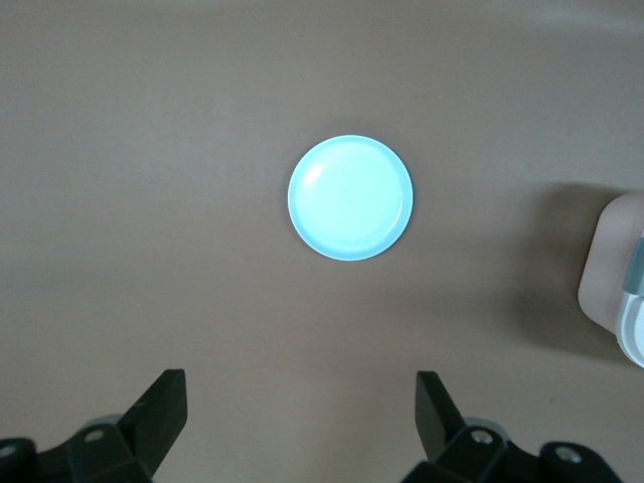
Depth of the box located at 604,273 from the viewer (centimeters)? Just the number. 52.0
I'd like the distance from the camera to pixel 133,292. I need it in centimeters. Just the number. 64.0
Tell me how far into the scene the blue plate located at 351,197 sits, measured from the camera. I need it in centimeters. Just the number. 59.0
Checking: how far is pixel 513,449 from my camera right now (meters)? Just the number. 0.107
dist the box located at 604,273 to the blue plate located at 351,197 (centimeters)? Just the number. 36.0
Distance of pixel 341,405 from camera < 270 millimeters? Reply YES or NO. NO.
